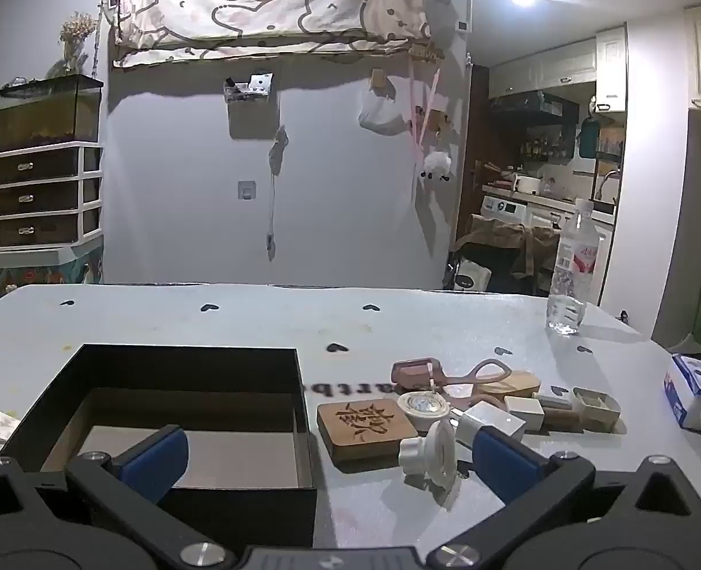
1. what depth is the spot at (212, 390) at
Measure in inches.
14.5 in
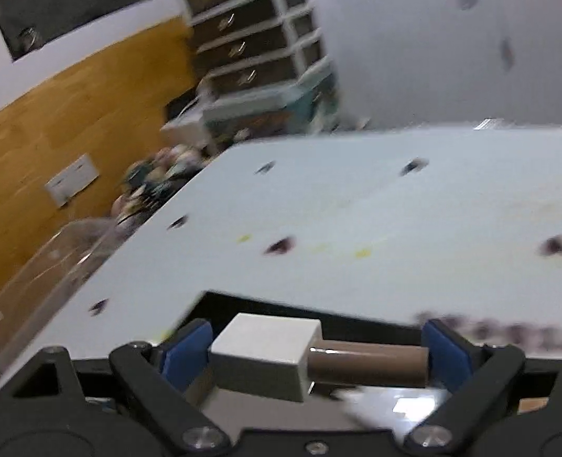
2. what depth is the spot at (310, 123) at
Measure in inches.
43.4 in
